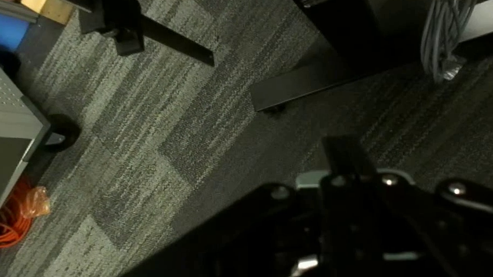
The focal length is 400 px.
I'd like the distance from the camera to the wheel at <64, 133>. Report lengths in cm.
129.8 cm
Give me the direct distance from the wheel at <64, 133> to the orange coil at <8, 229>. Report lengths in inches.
16.2 in
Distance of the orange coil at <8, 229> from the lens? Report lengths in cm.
137.9 cm
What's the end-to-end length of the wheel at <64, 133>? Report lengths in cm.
12.7 cm
